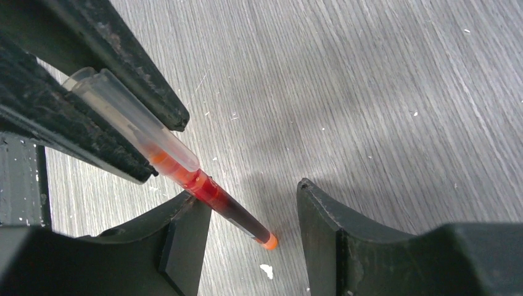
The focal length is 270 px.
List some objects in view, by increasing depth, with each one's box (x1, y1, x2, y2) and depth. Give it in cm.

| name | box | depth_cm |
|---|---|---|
| black plastic part | [0, 35, 155, 183] | 5.0 |
| black plastic part | [0, 0, 189, 131] | 5.8 |
| black plastic part | [0, 136, 51, 229] | 25.2 |

